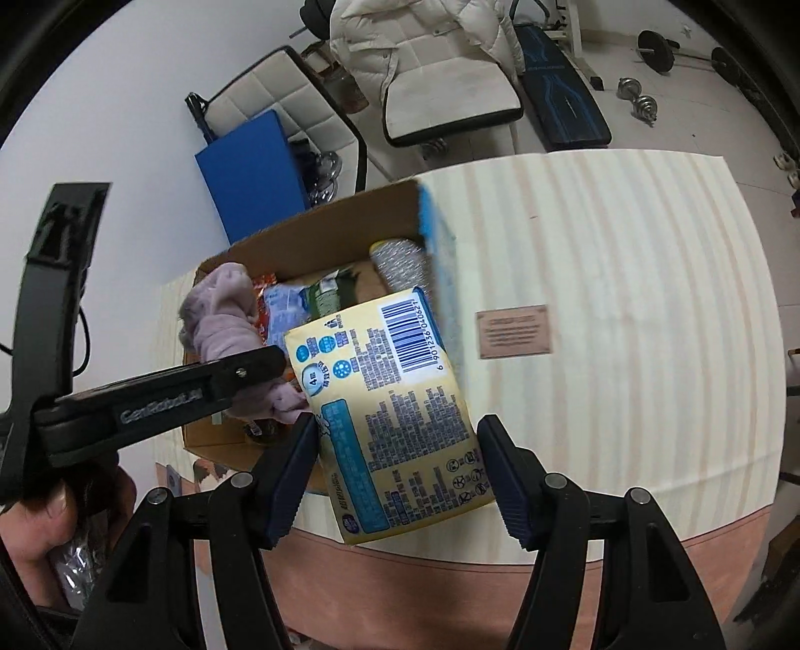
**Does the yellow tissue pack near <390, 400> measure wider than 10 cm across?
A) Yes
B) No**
B)

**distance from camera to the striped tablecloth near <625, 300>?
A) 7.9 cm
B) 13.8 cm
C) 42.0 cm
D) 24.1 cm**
D)

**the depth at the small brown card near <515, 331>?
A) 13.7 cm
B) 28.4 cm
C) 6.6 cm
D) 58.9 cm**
B)

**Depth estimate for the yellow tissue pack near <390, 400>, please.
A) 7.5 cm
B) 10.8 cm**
B)

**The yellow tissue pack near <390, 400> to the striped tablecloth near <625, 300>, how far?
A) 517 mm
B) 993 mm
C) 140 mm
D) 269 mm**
D)

